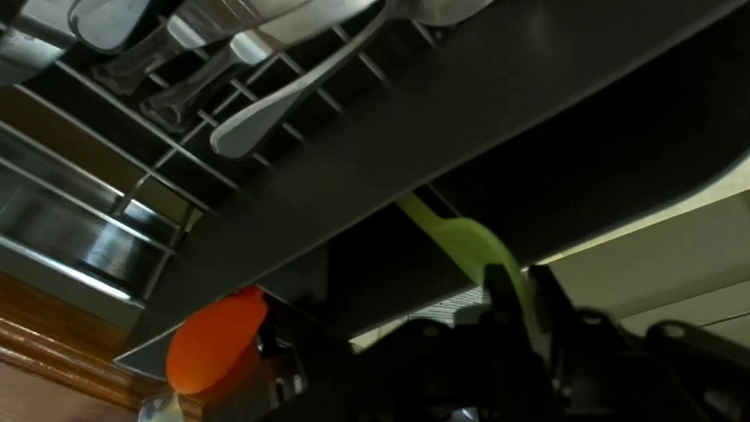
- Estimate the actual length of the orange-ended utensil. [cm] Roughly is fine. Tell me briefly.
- Somewhere around 5 centimeters.
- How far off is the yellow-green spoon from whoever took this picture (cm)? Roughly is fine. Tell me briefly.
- Its depth is about 17 centimeters.
